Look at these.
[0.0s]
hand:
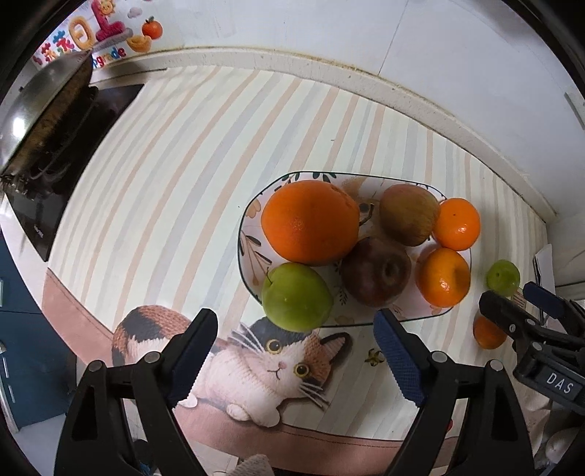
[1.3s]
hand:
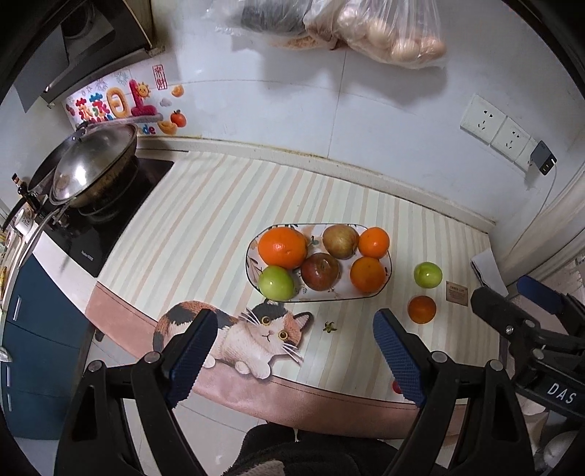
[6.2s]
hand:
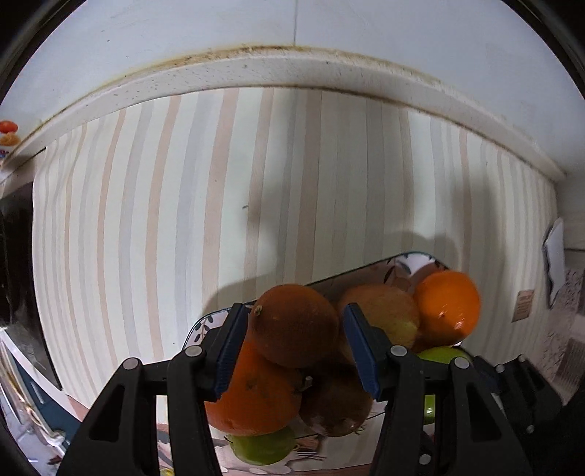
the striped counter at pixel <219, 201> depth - 18.2 cm.
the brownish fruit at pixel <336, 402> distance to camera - 13.2 cm.
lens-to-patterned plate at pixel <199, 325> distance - 15.9 cm.
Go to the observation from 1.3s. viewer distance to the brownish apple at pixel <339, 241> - 38.6 cm.
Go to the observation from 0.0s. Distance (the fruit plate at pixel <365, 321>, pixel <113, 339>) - 30.7 cm.
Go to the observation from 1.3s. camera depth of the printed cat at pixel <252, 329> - 36.3 cm.
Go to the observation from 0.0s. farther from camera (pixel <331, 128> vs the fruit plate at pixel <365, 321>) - Pixel <331, 128>.
